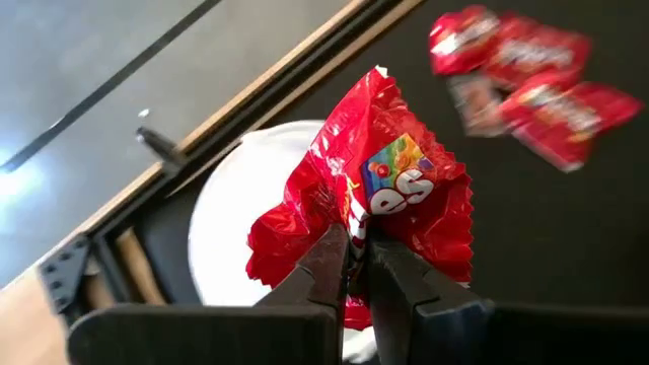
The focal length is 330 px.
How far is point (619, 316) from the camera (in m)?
0.035
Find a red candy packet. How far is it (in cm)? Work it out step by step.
Location: (560, 111)
Edges: (529, 146), (594, 84)
Apparent size = sqrt((594 - 529)^2 + (146 - 84)^2) = 90 px
Physical size ≈ 8.2 cm
Distance = focal length * physical size / apparent size = 330 * 8.2 / 90 = 30.1 cm
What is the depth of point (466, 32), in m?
0.322
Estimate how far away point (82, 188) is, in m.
1.537
